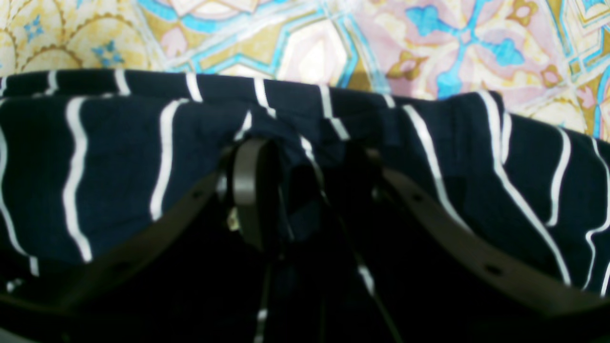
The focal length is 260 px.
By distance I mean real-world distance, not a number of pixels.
<question>Based on this photo, what's the distance between the point at column 240, row 26 and the point at column 554, row 107? No need to be exact.</question>
<answer>The direct distance between the point at column 240, row 26 and the point at column 554, row 107 works out to 0.15 m.</answer>
<question>Estimate the distance between the camera and the point at column 305, row 156. No need to be exact.</question>
<answer>The point at column 305, row 156 is at a depth of 0.10 m.</answer>
<question>What depth would a depth sensor at the camera report for the point at column 240, row 26? No need to be exact.</question>
<answer>The distance between the lens and the point at column 240, row 26 is 0.10 m.</answer>
<question>At what distance from the camera does the point at column 56, row 50 appear? No need to be exact.</question>
<answer>The point at column 56, row 50 lies at roughly 0.10 m from the camera.</answer>
